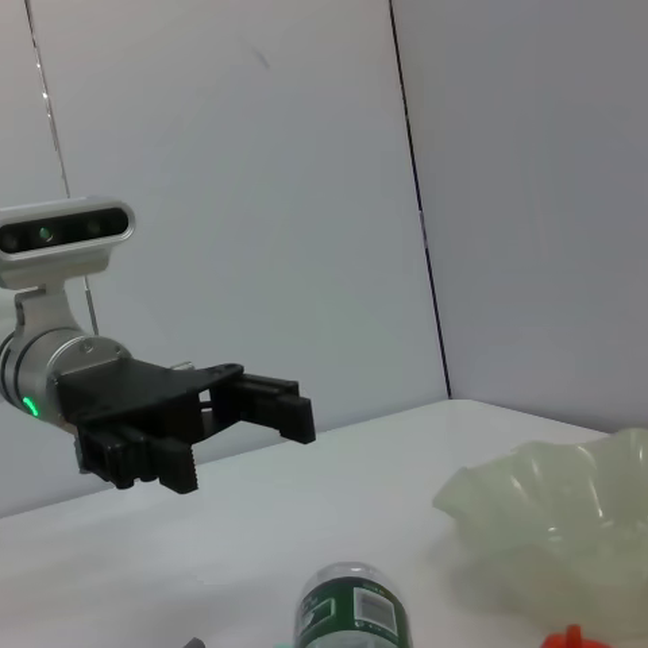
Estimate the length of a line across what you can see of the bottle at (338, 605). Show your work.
Real span ≈ 5.1 cm
Opposite edges: (299, 605), (402, 605)
Span in pixels = 402 - 299 = 103 px
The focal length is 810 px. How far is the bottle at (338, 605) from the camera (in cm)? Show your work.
Depth = focal length × real span / span in pixels = 810 × 5.1 / 103 = 40.1 cm
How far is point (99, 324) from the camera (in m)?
0.859
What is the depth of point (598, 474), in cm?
55.3
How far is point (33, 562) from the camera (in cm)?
69.0
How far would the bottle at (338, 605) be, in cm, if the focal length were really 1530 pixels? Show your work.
Depth = focal length × real span / span in pixels = 1530 × 5.1 / 103 = 75.8 cm
